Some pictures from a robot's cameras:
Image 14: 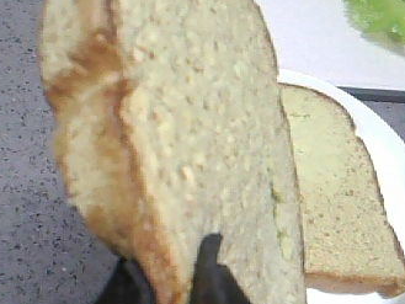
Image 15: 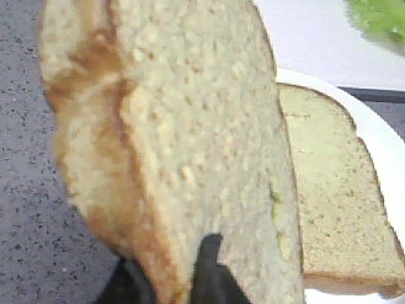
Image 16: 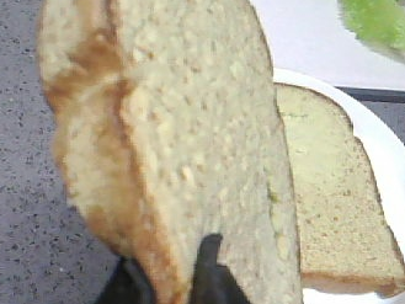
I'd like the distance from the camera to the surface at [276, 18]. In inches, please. About 18 inches.
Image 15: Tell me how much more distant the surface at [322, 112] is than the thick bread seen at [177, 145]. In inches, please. About 11 inches.
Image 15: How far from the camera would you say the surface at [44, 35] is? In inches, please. About 5 inches.
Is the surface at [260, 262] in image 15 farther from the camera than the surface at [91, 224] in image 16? Yes.
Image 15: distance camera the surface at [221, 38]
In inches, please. About 6 inches.
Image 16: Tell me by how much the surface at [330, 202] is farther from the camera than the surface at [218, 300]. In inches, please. About 10 inches.
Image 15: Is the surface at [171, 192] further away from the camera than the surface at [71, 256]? No.
